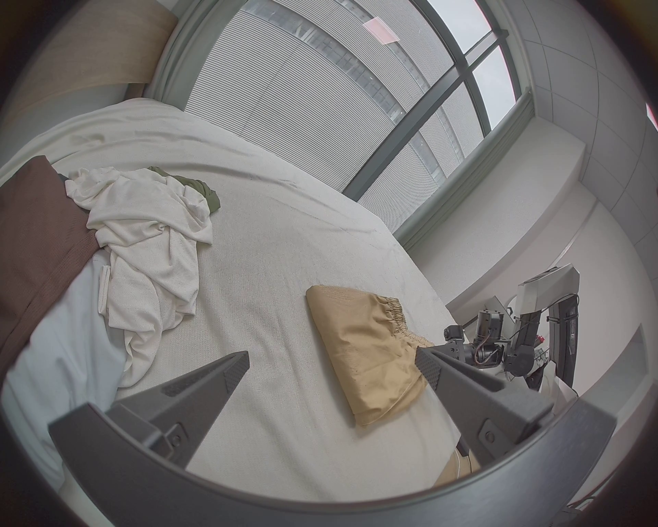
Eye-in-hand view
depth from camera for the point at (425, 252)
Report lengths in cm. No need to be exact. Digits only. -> 189
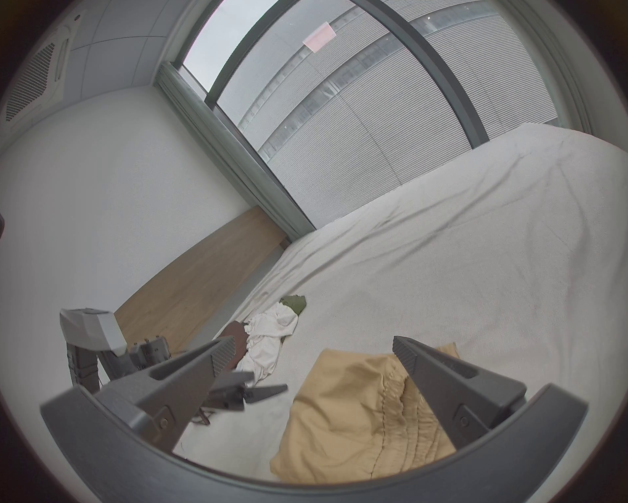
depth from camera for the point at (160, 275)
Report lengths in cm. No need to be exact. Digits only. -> 76
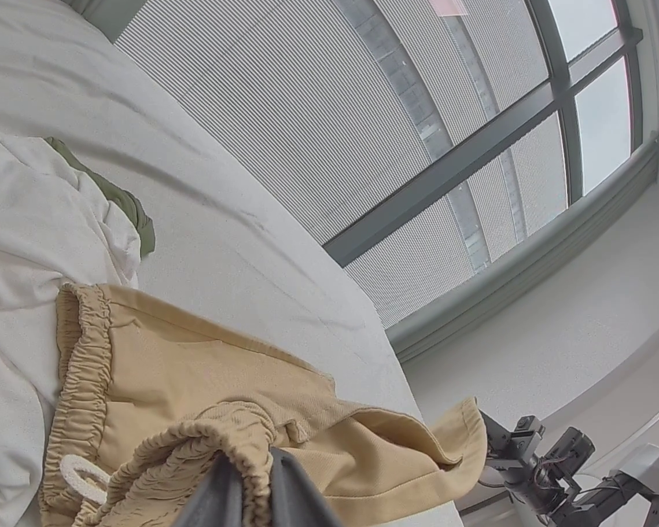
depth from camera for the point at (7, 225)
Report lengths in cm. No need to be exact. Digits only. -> 12
